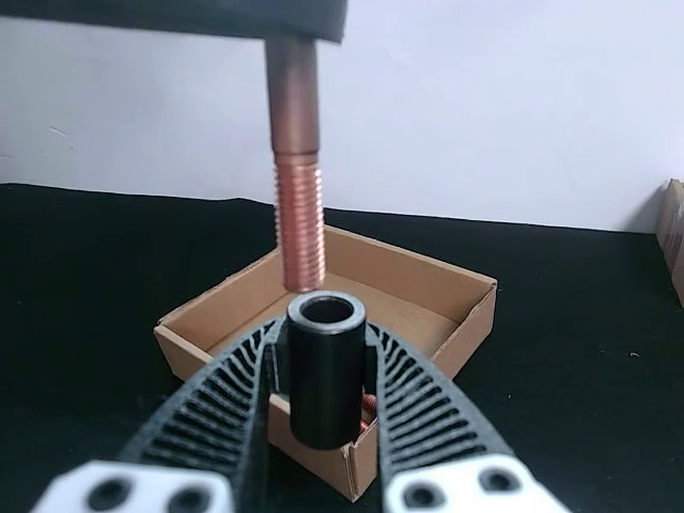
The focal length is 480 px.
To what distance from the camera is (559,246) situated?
478 mm

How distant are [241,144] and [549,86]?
32.7 centimetres

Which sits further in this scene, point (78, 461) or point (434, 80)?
point (434, 80)

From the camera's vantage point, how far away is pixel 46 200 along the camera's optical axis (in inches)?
23.87

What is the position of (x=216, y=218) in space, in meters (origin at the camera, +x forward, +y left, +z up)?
(0.535, 0.153, 0.043)

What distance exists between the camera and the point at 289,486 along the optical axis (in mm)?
256

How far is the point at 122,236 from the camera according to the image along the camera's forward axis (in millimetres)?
510

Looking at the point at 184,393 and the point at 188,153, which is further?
the point at 188,153

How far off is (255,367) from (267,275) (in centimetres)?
29.0

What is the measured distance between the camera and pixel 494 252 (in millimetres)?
475

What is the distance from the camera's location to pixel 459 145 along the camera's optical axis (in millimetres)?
498

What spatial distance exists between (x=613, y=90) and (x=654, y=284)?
17.6 cm

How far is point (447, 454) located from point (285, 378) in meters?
0.050

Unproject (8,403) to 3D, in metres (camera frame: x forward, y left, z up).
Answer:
(0.310, 0.223, -0.094)

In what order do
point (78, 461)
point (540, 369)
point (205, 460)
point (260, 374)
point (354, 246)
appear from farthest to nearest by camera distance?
point (354, 246) → point (540, 369) → point (78, 461) → point (260, 374) → point (205, 460)

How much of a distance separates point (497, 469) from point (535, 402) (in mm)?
256

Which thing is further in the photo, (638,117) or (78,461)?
(638,117)

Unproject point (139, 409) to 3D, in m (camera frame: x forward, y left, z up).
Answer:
(0.299, 0.133, -0.094)

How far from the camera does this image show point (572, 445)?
11.04 inches

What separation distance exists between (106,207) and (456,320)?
0.437 metres

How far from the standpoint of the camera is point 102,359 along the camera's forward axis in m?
0.341

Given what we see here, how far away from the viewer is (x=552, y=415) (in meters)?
0.301

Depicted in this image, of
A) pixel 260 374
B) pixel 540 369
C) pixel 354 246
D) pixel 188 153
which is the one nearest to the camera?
pixel 260 374
